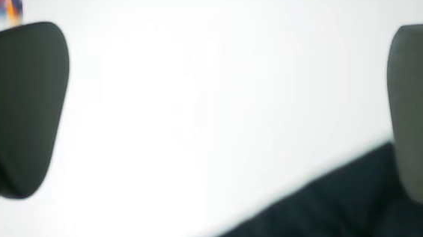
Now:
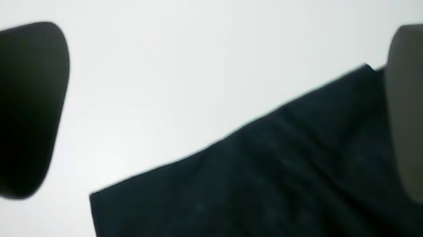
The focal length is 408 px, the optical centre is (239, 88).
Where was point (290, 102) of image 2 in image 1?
[318, 177]
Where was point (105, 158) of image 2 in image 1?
[134, 232]
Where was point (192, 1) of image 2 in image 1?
[216, 66]
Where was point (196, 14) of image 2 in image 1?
[220, 80]
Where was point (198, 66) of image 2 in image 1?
[224, 136]
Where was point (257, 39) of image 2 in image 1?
[282, 108]
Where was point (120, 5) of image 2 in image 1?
[146, 68]
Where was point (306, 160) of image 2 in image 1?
out of view
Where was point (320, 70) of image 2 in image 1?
[347, 143]
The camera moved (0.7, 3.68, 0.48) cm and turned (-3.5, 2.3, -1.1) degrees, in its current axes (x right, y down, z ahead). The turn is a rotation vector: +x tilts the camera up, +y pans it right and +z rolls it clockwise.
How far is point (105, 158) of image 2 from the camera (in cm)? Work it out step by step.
In image 1: (134, 232)
Lens distortion: small
Without the rotation = (134, 232) rotated by (3.5, -2.3, 1.1) degrees = (116, 204)
Disparity in y = 204 - 158 = 46 px
Pixels from centre = 204 - 88 = 116 px
Depth = (focal length * move down - pixels from centre * move ahead) / disparity = (408 * 3.68 - 116 * 0.48) / 46 = (1501.44 - 55.68) / 46 = 1445.76 / 46 = 31.4 cm
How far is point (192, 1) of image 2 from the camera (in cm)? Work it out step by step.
In image 1: (216, 66)
Lens distortion: small
Without the rotation = (216, 66) rotated by (3.5, -2.3, 1.1) degrees = (200, 40)
Disparity in y = 40 - 1 = 39 px
Pixels from centre = 40 - 88 = -48 px
Depth = (focal length * move down - pixels from centre * move ahead) / disparity = (408 * 3.68 - (-48) * 0.48) / 39 = (1501.44 - (-23.04)) / 39 = 1524.48 / 39 = 39.1 cm
